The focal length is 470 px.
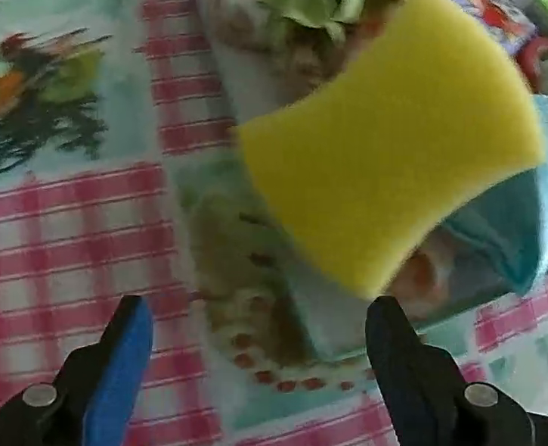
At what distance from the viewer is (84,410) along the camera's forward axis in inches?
2.93

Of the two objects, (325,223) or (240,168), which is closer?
(325,223)

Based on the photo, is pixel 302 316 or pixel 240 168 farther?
pixel 240 168

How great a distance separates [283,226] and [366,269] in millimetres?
31

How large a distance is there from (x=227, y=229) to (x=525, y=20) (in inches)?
8.83

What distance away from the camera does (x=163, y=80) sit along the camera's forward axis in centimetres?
21.0

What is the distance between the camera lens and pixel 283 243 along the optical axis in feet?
0.652

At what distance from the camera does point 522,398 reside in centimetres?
19.4

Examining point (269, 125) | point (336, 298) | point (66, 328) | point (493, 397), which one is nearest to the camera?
point (493, 397)

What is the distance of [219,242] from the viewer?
0.193m

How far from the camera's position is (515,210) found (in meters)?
0.162

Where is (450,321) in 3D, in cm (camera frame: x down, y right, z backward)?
(4.6, 8.2, -20.1)

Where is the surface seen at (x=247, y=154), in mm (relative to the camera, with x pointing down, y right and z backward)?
(-22, -9, -150)

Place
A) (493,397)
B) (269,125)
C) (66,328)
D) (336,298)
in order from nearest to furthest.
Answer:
(493,397), (269,125), (66,328), (336,298)

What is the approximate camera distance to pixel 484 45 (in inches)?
5.22

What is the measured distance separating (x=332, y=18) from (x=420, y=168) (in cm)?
7.9

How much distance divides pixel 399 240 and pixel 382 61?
0.189 ft

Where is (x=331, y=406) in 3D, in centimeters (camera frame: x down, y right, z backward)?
(7.6, 2.4, -18.1)

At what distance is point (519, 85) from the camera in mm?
135

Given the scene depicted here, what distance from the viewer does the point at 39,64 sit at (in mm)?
200

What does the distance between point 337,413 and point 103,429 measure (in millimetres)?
126

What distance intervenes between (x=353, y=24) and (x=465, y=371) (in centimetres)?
16.4

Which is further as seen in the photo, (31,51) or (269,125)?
(31,51)
